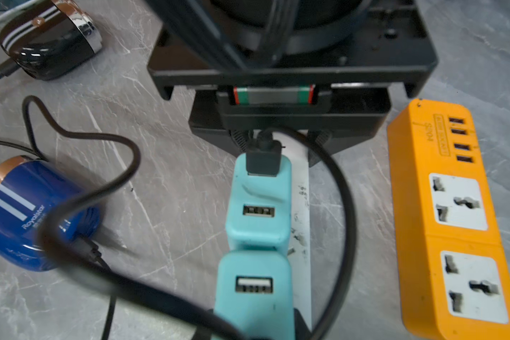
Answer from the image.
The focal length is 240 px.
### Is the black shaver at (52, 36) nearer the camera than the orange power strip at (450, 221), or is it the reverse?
orange power strip

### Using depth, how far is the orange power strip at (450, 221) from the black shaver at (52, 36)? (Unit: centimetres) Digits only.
32.7

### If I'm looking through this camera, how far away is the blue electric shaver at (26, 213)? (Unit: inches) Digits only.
5.8

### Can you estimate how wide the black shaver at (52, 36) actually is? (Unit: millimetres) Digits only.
69

